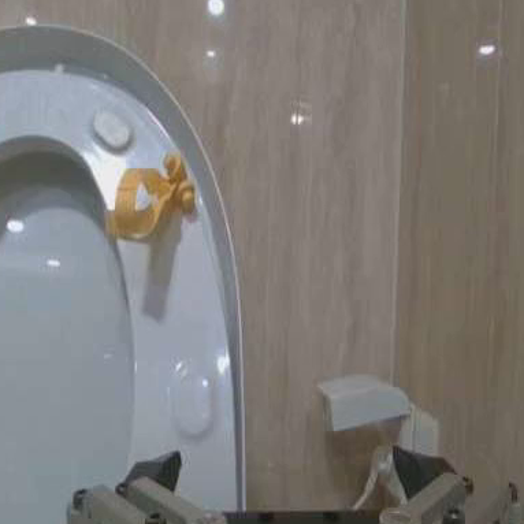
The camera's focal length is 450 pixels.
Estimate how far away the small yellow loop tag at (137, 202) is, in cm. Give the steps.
Actual size ≈ 6.9 cm
Edge pixels: (107, 216), (187, 180)
Size in the image = sqrt((187 - 107)^2 + (216 - 180)^2) = 88 px
Distance = focal length * actual size / size in the image = 450 * 6.9 / 88 = 35.3 cm
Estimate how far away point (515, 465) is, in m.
0.499
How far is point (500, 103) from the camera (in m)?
0.567
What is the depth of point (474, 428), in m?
0.575
